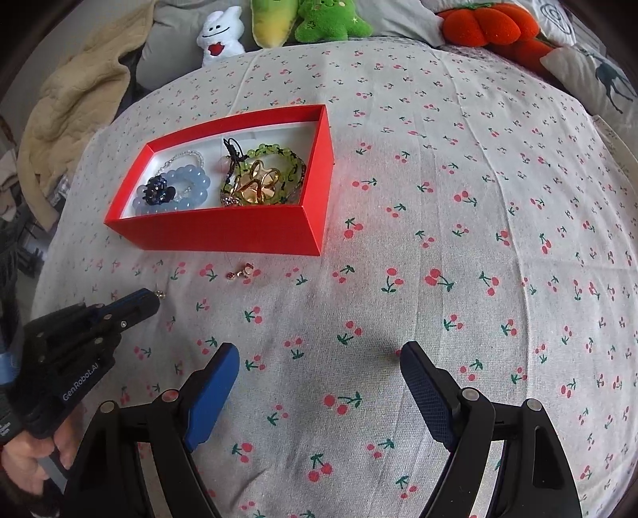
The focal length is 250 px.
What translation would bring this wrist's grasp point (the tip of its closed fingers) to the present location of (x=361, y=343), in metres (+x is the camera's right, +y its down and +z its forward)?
(0.021, -0.003, -0.002)

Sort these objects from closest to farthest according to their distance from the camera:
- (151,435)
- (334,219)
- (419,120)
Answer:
(151,435) < (334,219) < (419,120)

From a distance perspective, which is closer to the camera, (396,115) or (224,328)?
(224,328)

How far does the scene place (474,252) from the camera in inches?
5.44

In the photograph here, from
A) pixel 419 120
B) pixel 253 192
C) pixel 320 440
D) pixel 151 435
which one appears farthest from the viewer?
pixel 419 120

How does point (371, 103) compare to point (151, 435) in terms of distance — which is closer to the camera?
point (151, 435)

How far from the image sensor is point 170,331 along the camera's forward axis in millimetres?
150

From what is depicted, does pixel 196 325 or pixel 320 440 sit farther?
pixel 196 325

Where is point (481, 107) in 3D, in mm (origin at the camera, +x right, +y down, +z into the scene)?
(201, -215, 199)

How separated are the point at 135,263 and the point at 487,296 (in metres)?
0.281

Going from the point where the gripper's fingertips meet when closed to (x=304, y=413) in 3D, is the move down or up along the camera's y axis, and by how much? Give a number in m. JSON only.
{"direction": "down", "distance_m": 0.035}

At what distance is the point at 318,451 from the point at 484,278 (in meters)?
0.141

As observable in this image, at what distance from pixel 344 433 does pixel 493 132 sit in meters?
0.314

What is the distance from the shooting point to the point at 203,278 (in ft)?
0.544

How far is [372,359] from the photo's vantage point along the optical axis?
0.404ft

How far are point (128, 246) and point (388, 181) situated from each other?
0.814 ft

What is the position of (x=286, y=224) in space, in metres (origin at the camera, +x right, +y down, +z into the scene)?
(-0.018, -0.029, 0.127)

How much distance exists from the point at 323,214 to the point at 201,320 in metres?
0.108

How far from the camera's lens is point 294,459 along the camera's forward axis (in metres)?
0.108

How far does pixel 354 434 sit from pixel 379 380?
0.032 m

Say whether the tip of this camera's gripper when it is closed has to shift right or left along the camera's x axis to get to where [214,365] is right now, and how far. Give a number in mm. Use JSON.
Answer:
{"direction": "left", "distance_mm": 45}

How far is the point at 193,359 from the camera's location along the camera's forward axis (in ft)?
0.455

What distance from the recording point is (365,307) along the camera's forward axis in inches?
5.35

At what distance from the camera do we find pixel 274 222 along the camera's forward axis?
0.126 m

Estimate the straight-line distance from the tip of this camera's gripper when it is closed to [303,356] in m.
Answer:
0.012

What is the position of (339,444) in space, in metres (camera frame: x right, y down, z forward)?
(0.010, 0.085, 0.107)

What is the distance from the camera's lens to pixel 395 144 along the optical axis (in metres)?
0.180
